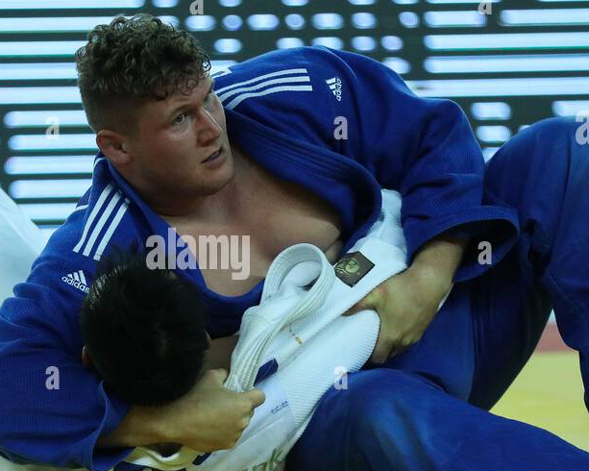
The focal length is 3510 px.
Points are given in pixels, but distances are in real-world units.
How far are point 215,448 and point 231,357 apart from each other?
28cm

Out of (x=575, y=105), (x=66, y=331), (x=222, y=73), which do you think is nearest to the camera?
(x=66, y=331)

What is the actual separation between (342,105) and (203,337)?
1.24 meters

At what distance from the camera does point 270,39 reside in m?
18.8

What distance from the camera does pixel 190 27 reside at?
18.8 meters

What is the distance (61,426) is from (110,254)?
1.07 ft

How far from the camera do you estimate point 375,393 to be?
6.21m

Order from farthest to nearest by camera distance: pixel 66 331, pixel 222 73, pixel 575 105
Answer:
1. pixel 575 105
2. pixel 222 73
3. pixel 66 331

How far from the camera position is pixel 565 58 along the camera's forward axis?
63.1ft

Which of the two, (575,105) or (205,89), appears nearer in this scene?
(205,89)

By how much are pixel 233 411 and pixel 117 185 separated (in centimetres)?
78

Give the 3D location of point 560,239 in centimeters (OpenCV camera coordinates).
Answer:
(50, 1, 658)

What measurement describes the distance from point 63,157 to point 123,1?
928 millimetres

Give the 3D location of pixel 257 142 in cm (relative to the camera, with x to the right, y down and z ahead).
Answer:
(-7, -18, 672)

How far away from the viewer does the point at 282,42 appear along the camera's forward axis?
61.8 ft

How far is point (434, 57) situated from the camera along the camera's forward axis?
1902cm

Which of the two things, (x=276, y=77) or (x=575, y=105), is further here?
(x=575, y=105)

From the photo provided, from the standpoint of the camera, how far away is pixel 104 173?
6.55m

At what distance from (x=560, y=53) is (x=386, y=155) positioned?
40.6ft

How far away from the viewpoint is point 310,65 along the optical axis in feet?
22.7

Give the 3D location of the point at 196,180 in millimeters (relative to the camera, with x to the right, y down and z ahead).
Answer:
(-179, -101, 6418)

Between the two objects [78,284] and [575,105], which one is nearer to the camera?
[78,284]

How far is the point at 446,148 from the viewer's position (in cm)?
686
